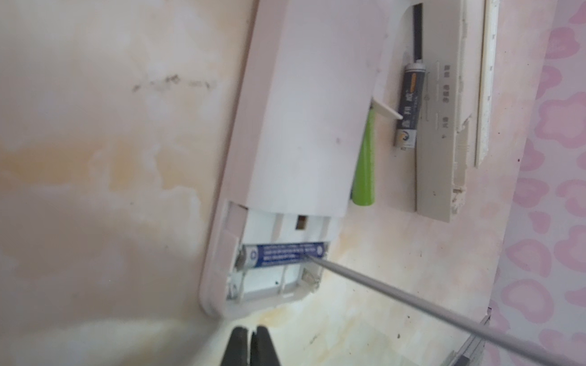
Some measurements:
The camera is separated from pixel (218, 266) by 0.09 meters.
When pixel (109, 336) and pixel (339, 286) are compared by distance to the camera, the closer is pixel (109, 336).
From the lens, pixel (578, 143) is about 0.60 meters away.
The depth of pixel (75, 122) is 0.06 meters.
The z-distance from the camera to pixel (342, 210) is 0.11 meters.
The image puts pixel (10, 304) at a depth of 0.05 meters.
